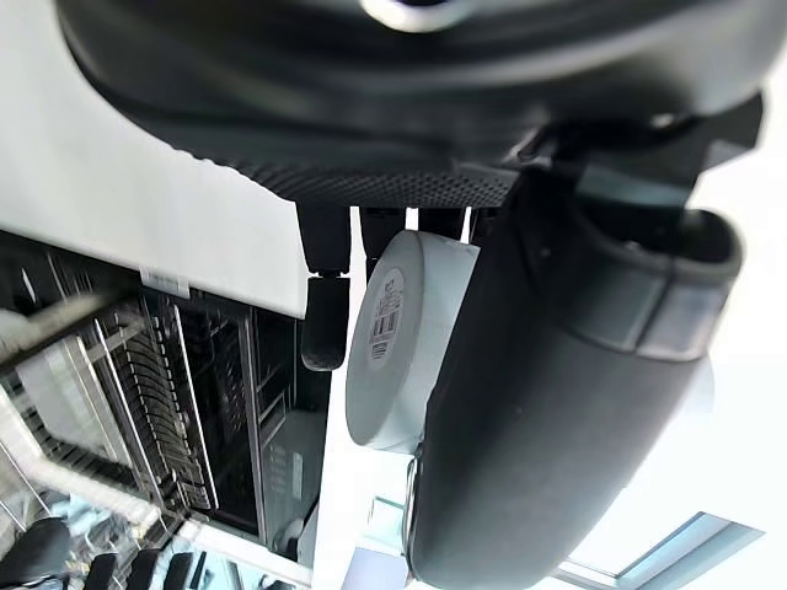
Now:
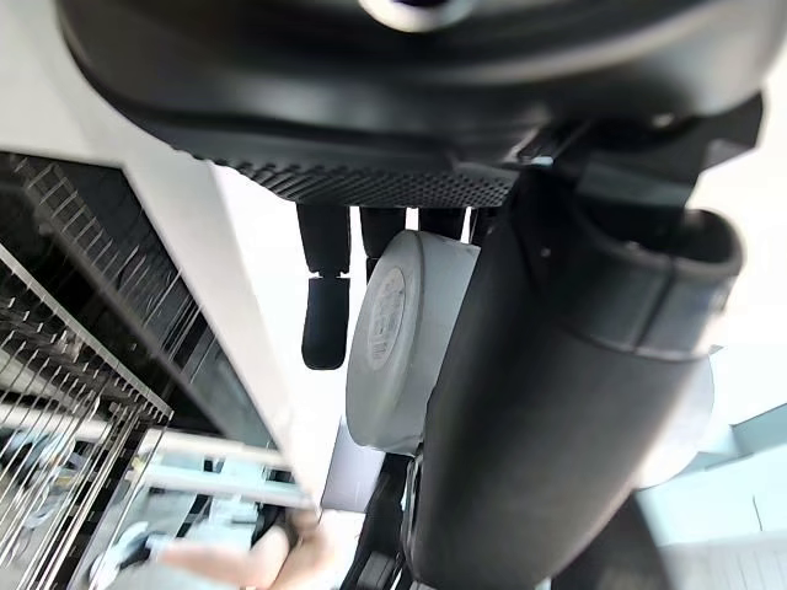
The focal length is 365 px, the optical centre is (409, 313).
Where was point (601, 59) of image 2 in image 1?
on the gripper
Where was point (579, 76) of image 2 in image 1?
on the gripper
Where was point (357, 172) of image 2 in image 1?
on the gripper
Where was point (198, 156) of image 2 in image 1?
on the gripper
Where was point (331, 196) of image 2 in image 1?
on the gripper
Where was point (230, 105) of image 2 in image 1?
on the gripper
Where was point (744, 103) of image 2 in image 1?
on the gripper
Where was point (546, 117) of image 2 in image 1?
on the gripper
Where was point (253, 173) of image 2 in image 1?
on the gripper
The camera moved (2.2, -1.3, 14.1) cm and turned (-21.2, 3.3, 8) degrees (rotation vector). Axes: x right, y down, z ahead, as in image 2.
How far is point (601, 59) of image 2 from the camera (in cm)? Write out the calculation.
Same point in image 1: it moves with the camera, so can't triangulate
Estimated depth: about 3.8 cm
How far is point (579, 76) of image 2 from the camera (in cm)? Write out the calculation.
Same point in image 1: it moves with the camera, so can't triangulate
Estimated depth: about 4.0 cm
